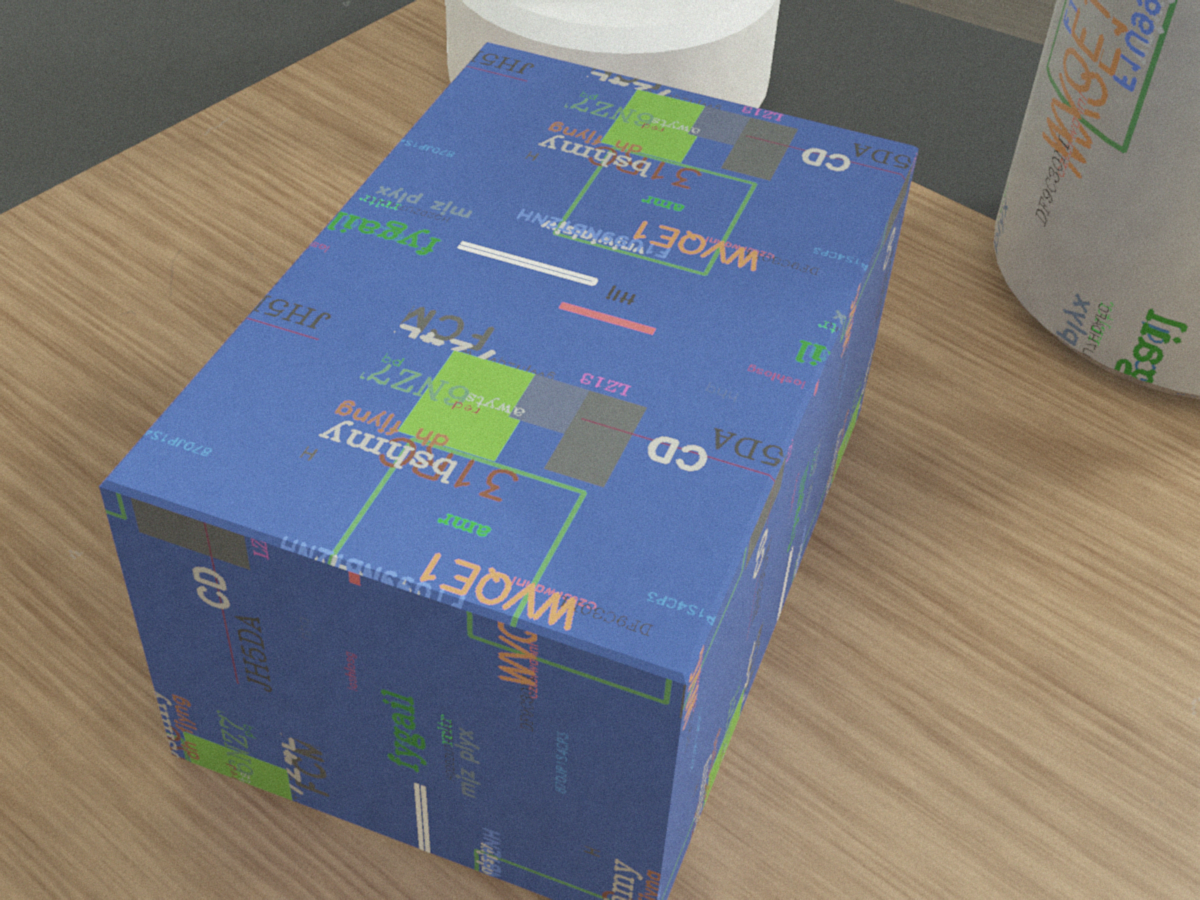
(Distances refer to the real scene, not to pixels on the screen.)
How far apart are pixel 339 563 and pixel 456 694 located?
0.024 metres

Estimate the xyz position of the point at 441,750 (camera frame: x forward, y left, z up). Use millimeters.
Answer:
(209, 21, -41)

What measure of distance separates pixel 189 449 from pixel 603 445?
54mm

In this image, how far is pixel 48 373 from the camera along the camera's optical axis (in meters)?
0.301

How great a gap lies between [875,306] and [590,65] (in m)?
0.104

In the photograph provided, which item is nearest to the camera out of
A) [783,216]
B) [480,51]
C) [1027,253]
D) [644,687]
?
[644,687]

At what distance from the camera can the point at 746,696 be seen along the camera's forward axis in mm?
251

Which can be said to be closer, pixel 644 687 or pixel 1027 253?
pixel 644 687

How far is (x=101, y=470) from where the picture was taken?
283mm

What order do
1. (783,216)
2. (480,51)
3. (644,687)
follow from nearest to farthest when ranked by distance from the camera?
(644,687) < (783,216) < (480,51)

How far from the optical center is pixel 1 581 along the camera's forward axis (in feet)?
0.865

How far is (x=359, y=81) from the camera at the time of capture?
0.379 meters

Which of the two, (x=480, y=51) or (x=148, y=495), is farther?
(x=480, y=51)

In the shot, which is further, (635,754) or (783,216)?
(783,216)

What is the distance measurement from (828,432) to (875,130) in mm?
148

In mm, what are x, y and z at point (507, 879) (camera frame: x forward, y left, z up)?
(226, 14, -63)

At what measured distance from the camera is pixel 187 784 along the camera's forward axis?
237 millimetres

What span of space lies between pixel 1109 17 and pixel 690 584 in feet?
0.485

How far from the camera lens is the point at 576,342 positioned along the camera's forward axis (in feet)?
0.720

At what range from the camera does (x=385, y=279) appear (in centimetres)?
22.8

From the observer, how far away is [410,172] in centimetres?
24.7

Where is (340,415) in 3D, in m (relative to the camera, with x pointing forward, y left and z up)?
(0.207, 0.035, 0.005)

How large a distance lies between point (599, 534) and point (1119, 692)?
0.365 ft
